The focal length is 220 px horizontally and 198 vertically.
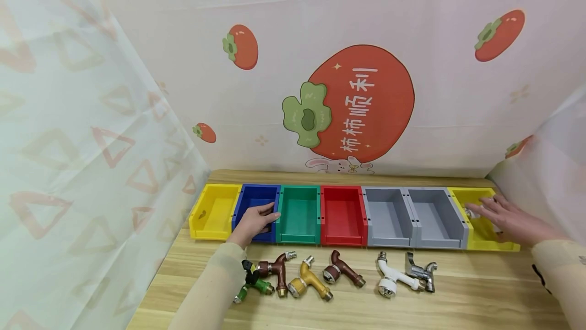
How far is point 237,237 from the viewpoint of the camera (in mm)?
481

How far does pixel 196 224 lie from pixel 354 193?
47.3 centimetres

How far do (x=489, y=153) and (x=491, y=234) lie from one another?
0.846 ft

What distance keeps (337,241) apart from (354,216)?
4.81 inches

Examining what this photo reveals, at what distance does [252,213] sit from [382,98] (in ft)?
1.50

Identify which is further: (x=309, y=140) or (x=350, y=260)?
(x=309, y=140)

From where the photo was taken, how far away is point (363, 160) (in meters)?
0.70

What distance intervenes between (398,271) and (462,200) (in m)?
0.28

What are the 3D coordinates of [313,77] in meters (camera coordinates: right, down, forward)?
(0.036, -0.228, 0.508)

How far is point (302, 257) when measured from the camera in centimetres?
58.2

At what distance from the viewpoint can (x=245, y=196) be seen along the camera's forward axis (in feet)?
2.17

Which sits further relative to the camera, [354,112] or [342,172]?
[342,172]

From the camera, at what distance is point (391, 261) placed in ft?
1.80

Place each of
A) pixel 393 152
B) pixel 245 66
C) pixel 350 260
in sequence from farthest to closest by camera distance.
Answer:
pixel 393 152 > pixel 350 260 > pixel 245 66

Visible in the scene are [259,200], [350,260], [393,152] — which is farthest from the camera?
[259,200]

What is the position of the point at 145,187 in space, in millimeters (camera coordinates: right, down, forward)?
(-391, 65, 551)

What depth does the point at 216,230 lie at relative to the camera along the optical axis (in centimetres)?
64.8

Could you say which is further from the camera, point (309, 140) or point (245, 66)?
point (309, 140)

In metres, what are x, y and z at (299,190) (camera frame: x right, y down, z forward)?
(0.004, 0.090, 0.671)

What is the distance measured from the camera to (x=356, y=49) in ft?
1.50

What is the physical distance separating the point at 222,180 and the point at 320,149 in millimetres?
377

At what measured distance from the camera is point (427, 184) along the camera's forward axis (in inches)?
27.10

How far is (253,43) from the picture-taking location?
1.446 feet
